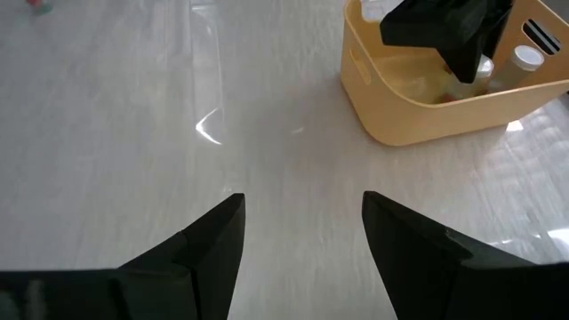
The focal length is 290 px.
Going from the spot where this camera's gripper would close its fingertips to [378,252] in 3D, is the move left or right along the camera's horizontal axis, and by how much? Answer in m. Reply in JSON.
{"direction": "right", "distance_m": 0.021}

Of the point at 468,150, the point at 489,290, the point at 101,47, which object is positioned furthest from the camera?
the point at 101,47

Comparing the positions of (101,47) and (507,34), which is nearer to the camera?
(507,34)

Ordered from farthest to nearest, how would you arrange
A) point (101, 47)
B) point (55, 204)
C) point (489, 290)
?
point (101, 47)
point (55, 204)
point (489, 290)

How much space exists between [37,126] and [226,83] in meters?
0.18

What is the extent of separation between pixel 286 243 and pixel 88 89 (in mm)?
260

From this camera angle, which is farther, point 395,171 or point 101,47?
point 101,47

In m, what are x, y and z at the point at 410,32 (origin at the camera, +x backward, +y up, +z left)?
(-0.187, 0.082, -0.083)

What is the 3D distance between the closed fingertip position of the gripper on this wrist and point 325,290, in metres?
0.13

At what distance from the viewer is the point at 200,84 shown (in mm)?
313

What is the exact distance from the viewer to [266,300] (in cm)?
20.8

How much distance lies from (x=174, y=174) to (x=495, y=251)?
23.9cm

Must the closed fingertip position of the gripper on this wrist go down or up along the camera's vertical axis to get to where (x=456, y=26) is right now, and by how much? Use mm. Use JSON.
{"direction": "up", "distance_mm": 96}

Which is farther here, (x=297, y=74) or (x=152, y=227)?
(x=297, y=74)

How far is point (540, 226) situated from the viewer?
0.24 meters

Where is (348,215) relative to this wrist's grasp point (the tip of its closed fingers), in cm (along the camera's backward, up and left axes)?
(-13.4, -2.8, -4.5)

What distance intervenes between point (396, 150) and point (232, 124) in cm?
16.1

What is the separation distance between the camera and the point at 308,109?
30.1cm

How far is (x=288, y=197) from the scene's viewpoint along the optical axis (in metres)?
0.25

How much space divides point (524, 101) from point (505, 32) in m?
0.12

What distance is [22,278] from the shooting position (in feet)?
0.12

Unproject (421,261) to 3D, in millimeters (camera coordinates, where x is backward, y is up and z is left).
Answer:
(-71, -25, -34)

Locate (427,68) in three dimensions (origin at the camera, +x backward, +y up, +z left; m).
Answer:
(-0.337, 0.106, -0.169)

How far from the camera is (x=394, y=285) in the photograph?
0.09 m

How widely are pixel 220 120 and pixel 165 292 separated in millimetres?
253

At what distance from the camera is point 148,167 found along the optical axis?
0.26 meters

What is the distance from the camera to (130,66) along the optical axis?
0.32 meters
